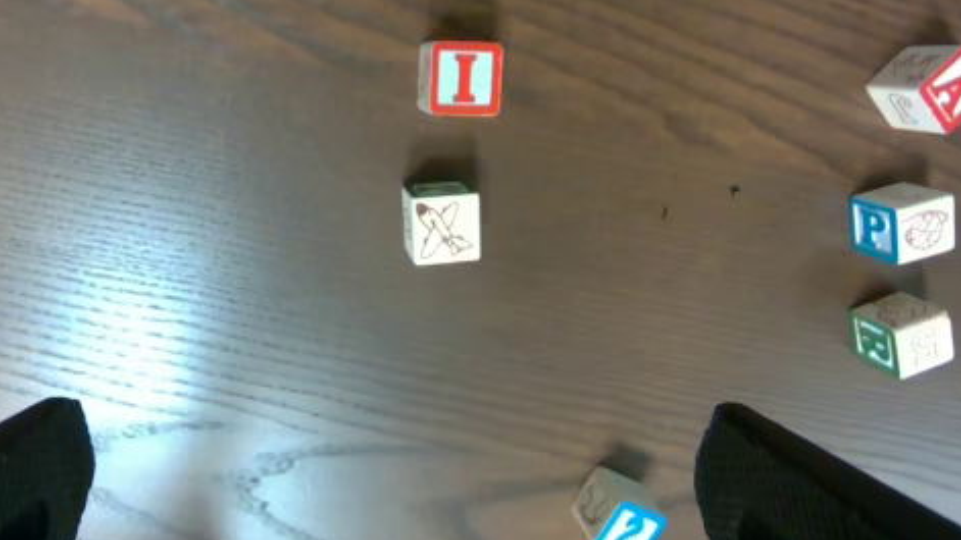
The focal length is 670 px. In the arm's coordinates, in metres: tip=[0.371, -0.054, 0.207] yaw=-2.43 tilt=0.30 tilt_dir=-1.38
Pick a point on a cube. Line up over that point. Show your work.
Cube: at (929, 88)
Going straight down, the gripper lands at: (316, 181)
Gap right in the picture ≈ 0.278 m
Gap up in the picture ≈ 0.044 m
Picture right, in the arm's axes = (cos(yaw), sin(yaw)) = (cos(-2.43), sin(-2.43)) = (-0.757, -0.653)
Picture up, in the arm's axes = (-sin(yaw), cos(yaw)) = (0.653, -0.757)
Move = gap right × picture right + gap up × picture up = 0.278 × (-0.757, -0.653) + 0.044 × (0.653, -0.757) = (-0.182, -0.215) m
Goal = tip + move = (0.371, -0.054) + (-0.182, -0.215) = (0.189, -0.269) m
Length of the move = √((-0.182)² + (-0.215)²) = 0.282 m
Lined up to begin with (within 0.02 m)? 0.282 ≥ 0.02, so no
